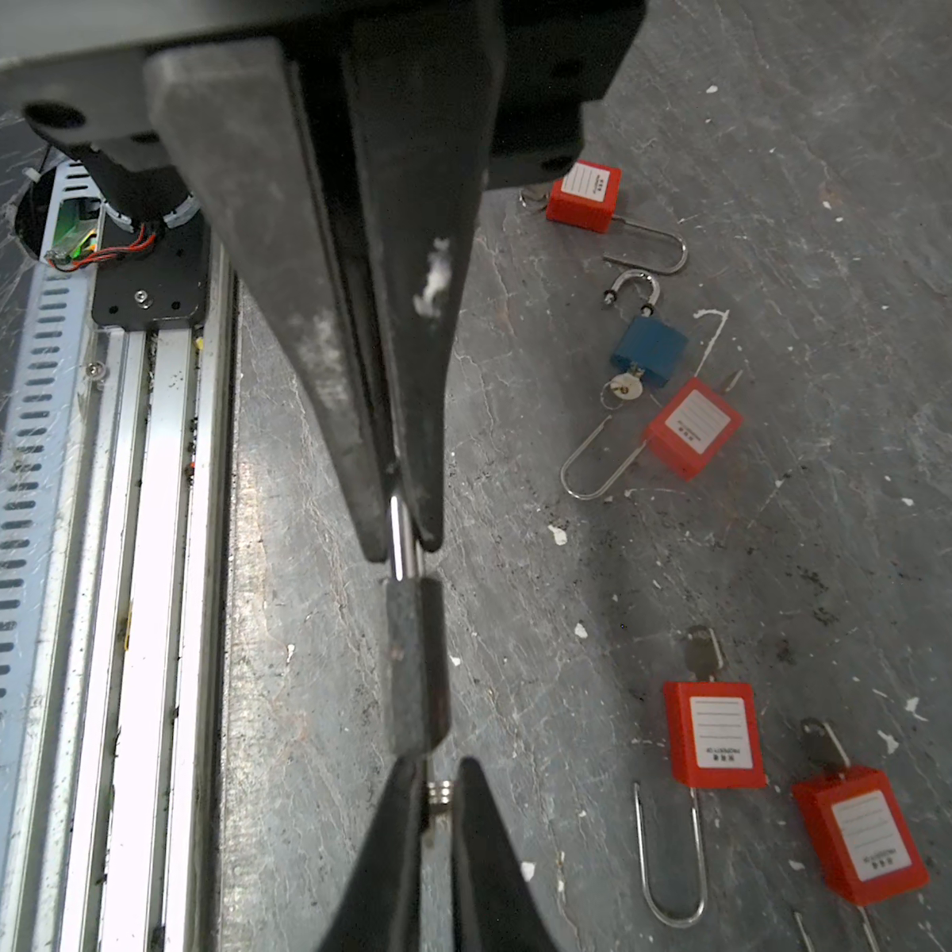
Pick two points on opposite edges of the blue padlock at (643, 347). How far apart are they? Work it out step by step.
Actual size ≈ 3.7 cm
Edge pixels: (623, 336), (676, 365)
Size in the image = √((676 - 623)² + (365 - 336)²) = 60 px
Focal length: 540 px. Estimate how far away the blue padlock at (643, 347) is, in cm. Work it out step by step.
Depth = focal length · actual size / size in the image = 540 · 3.7 / 60 = 33.3 cm
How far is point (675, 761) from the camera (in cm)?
27.4
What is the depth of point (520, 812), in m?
0.27
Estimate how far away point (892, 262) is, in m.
0.38
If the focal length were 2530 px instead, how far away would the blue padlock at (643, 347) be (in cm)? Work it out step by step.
Depth = focal length · actual size / size in the image = 2530 · 3.7 / 60 = 156.0 cm
